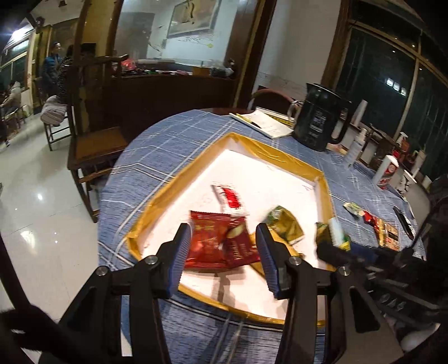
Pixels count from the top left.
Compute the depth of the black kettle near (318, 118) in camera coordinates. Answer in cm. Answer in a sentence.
The black kettle near (318, 118) has a depth from the camera of 49.6 centimeters.
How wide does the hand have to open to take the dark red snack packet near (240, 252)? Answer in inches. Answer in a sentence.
The real width of the dark red snack packet near (240, 252) is roughly 1.2 inches.
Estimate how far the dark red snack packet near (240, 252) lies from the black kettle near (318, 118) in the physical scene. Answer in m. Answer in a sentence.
The segment joining the black kettle near (318, 118) and the dark red snack packet near (240, 252) has a length of 0.546 meters.
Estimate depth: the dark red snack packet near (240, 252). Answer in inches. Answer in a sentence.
The estimated depth of the dark red snack packet near (240, 252) from the camera is 6.3 inches.
